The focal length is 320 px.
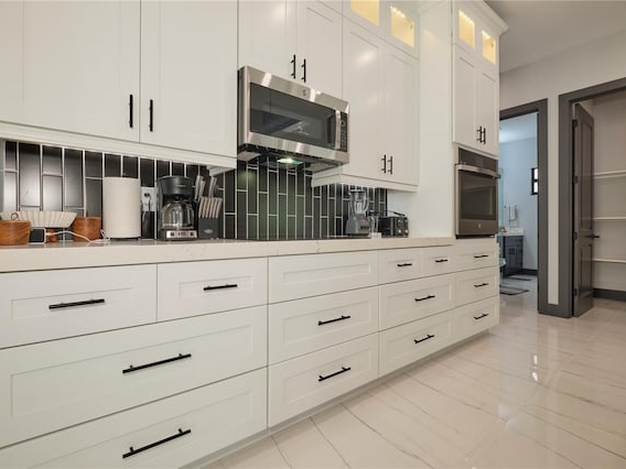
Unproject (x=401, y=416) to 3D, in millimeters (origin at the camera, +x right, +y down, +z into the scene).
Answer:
(467, 959, 1689)

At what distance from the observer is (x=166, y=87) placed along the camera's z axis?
4.97 feet

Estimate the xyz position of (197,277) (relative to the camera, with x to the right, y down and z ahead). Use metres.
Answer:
(-0.44, 0.17, 1.24)

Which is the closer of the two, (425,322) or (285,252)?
(285,252)

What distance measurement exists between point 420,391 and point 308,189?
5.04 ft

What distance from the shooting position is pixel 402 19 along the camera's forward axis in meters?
2.62

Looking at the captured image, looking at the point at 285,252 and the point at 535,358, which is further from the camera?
the point at 535,358

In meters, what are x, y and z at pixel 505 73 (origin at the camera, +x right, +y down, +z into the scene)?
(2.50, -2.10, 4.16)

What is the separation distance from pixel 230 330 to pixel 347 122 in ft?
4.95

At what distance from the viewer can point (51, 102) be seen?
1.26 m

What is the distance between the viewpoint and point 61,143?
1.30 m

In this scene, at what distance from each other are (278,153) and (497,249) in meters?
2.33

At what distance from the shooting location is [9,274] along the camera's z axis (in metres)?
0.92

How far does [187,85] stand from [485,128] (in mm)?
2606

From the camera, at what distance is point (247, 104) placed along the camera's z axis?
5.63 ft

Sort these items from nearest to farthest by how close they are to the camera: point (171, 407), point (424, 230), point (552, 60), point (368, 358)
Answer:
point (171, 407)
point (368, 358)
point (424, 230)
point (552, 60)

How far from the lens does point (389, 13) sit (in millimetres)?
2467

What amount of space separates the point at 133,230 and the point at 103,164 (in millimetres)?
364

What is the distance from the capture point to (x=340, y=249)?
1692mm

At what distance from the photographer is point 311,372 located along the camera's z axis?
5.23ft

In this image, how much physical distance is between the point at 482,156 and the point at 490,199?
410 millimetres

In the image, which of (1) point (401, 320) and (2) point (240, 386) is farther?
(1) point (401, 320)

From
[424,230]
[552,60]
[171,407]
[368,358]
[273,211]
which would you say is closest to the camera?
[171,407]
